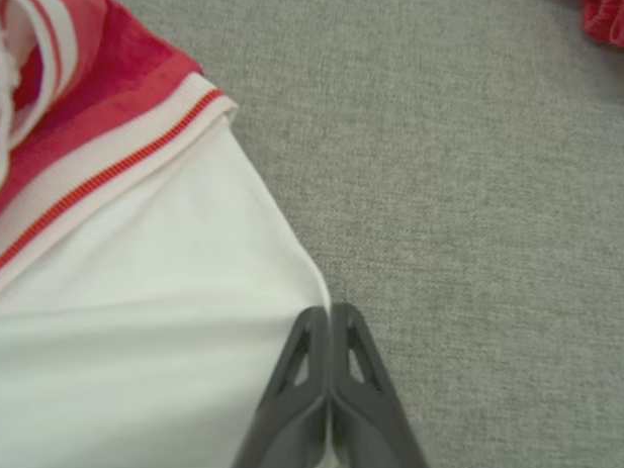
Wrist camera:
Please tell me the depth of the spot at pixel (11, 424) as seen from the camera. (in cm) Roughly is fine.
10
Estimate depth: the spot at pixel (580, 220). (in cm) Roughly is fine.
14
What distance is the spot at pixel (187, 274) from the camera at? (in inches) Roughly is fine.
4
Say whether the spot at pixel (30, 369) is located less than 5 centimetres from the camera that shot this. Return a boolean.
false
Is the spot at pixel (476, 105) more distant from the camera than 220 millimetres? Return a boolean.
false
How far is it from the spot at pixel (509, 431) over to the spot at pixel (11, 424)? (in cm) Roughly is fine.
11
